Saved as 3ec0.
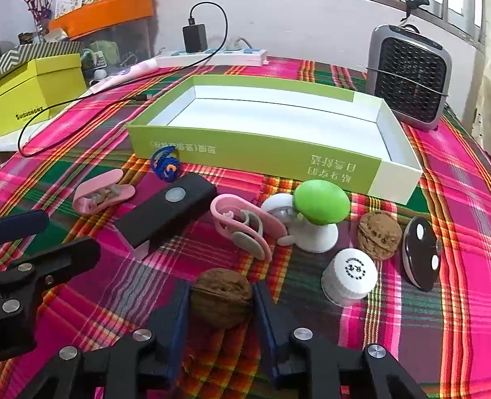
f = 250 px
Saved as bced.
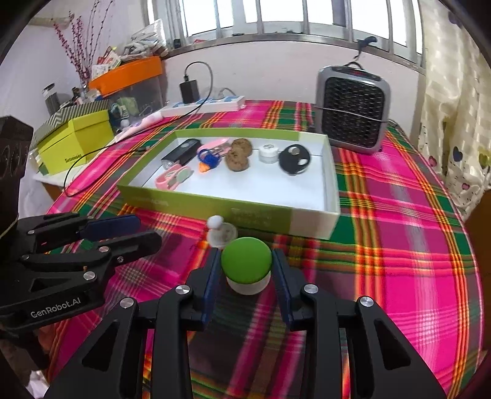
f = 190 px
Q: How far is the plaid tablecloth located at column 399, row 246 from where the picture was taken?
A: I'd say 13.7 cm.
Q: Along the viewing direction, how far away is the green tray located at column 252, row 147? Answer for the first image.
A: Around 17.7 cm.
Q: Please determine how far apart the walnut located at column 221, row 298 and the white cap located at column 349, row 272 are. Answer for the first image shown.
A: Best guess: 6.3 cm.
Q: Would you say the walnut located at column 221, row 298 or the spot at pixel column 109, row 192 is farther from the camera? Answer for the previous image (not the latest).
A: It's the spot at pixel column 109, row 192.
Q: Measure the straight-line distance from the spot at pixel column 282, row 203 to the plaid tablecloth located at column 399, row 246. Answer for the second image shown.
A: I get 13.3 cm.
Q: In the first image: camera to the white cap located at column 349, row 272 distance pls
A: Looks like 11.1 cm.
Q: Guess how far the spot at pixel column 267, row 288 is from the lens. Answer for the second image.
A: 13.3 cm, roughly.
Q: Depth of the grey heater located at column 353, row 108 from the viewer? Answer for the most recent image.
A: Somewhere near 20.8 cm.
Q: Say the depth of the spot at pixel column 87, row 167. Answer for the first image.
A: It's about 21.2 cm away.
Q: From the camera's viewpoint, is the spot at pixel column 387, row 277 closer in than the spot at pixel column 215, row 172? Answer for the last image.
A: yes
